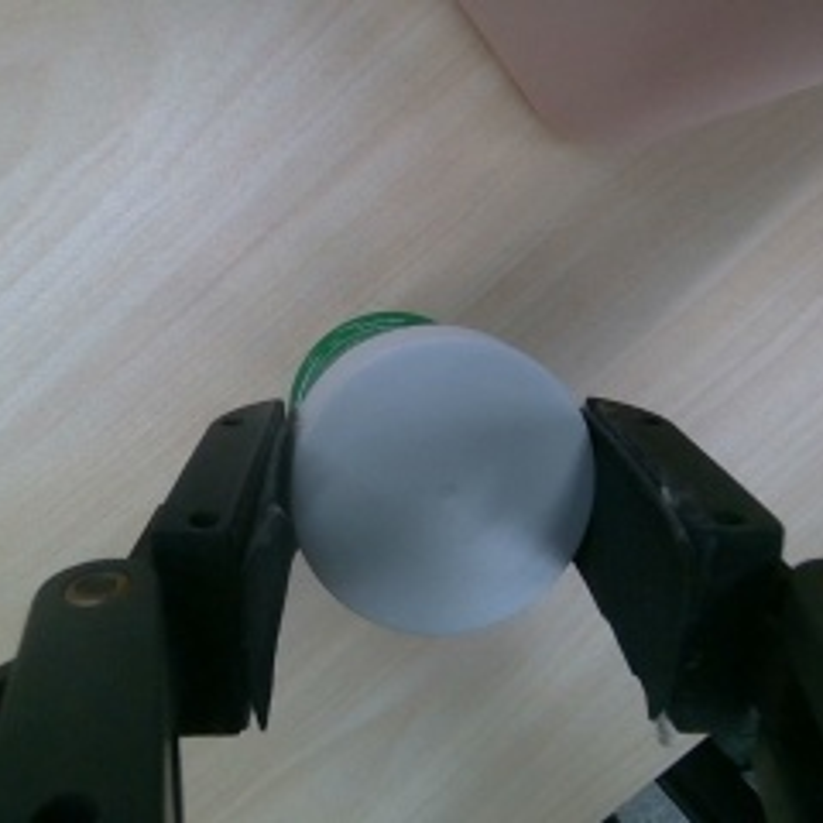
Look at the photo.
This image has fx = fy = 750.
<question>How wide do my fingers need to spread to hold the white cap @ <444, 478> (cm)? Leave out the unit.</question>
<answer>3.9</answer>
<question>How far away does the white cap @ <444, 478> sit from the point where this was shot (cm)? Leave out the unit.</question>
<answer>9.3</answer>
